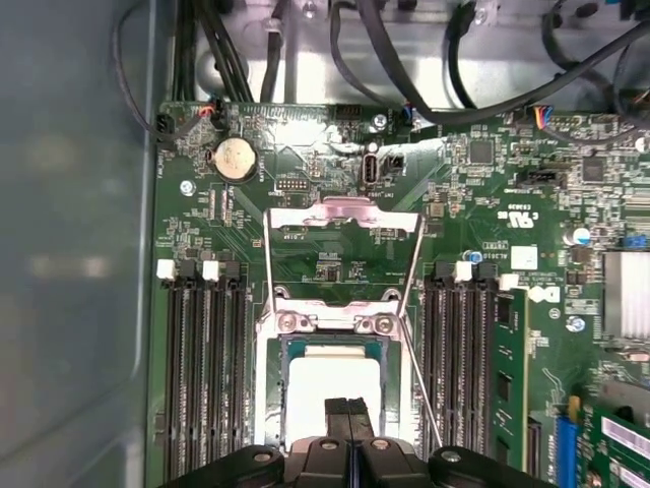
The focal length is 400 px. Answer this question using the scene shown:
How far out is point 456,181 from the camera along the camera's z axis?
20.2 centimetres

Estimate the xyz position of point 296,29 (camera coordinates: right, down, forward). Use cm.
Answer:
(-1.5, -11.8, 21.7)

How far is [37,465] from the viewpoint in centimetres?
12.2

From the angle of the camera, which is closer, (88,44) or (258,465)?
(258,465)

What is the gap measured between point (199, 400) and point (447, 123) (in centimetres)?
17.8

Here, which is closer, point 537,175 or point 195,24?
point 537,175

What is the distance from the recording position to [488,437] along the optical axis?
0.637 feet

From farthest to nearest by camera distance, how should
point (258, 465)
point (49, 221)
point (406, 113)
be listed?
point (406, 113) → point (49, 221) → point (258, 465)

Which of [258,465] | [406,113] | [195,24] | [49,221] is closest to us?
[258,465]

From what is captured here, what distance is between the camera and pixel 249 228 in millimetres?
199

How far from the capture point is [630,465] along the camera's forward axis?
6.16 inches

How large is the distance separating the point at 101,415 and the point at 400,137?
181 mm

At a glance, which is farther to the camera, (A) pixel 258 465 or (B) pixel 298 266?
(B) pixel 298 266

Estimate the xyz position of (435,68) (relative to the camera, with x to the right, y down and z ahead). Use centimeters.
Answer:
(6.1, -9.7, 21.7)

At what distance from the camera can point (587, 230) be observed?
20.2 cm

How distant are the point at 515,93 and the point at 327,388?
0.184m

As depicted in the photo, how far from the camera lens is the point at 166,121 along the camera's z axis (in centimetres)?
19.0

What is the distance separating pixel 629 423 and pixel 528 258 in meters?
0.079

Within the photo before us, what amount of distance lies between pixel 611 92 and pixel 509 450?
0.595 feet

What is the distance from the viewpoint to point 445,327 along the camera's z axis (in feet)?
0.643

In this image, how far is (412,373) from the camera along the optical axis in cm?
19.6

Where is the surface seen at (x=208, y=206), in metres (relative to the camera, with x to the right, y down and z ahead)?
(-0.056, -0.020, 0.199)

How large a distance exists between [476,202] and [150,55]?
0.576 ft
